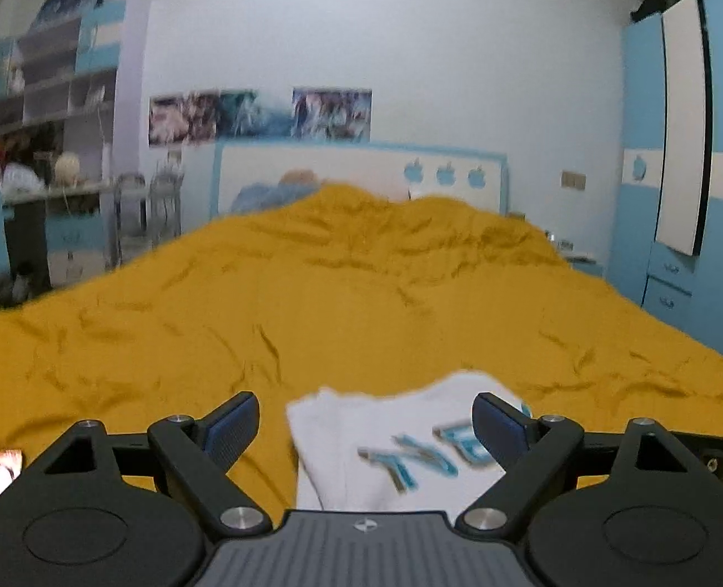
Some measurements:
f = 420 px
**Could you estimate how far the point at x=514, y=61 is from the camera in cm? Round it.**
roughly 193 centimeters

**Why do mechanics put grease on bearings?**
Grease reduces friction and wear between the moving parts and helps keep out dirt and moisture.

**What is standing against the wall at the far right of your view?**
It's a tall light-blue and white wardrobe.

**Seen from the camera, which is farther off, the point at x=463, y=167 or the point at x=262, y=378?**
the point at x=463, y=167

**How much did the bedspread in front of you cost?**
I can't tell its price from here.

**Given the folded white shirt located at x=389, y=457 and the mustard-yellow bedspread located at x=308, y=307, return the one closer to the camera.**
the folded white shirt

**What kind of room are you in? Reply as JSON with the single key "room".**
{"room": "bedroom"}

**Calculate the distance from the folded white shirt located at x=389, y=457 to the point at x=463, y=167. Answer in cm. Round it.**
roughly 198 centimeters

